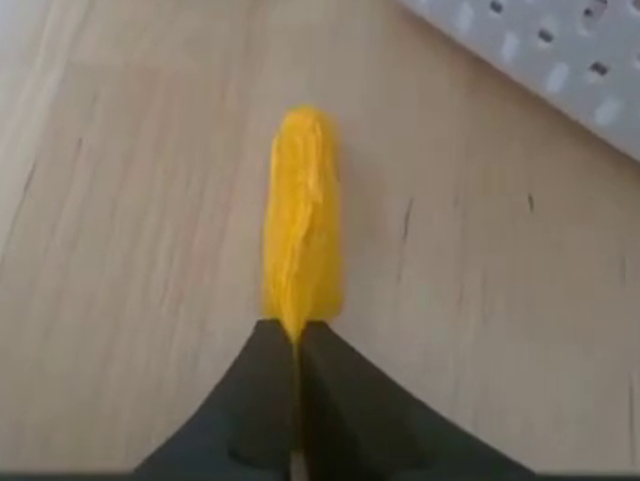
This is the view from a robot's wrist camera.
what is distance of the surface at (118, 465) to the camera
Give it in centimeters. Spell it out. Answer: Ten centimetres
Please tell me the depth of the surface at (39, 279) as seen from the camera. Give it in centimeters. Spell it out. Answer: Eleven centimetres
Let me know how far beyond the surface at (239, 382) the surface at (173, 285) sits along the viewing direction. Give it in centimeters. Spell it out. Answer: Four centimetres
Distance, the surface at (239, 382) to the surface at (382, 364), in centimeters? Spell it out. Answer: Four centimetres
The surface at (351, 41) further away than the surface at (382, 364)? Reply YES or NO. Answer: YES
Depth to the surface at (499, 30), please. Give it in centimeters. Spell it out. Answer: Twelve centimetres
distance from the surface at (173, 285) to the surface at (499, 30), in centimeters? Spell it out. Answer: Eight centimetres
